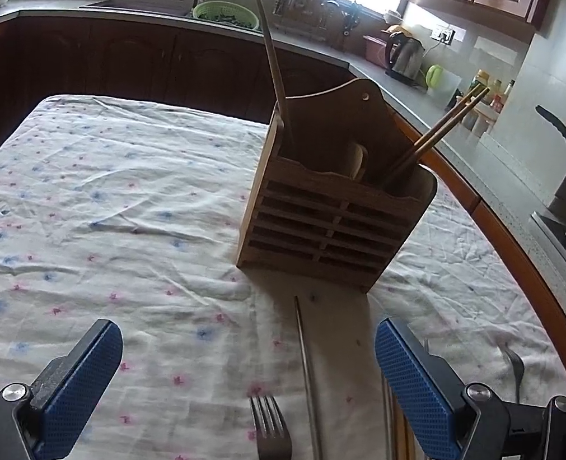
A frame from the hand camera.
What's the range from the camera to the kettle @ column 405, row 55? About 137.5 cm.
Range to the fork @ column 275, row 452? About 19.3 cm.
From the camera's point of view, which is nearer: the metal chopstick @ column 313, row 424 or the flowered tablecloth @ column 83, row 217? The metal chopstick.
Need to know the nearer one: the wooden utensil holder @ column 332, row 217 or the surface at column 230, row 368. The surface at column 230, row 368.
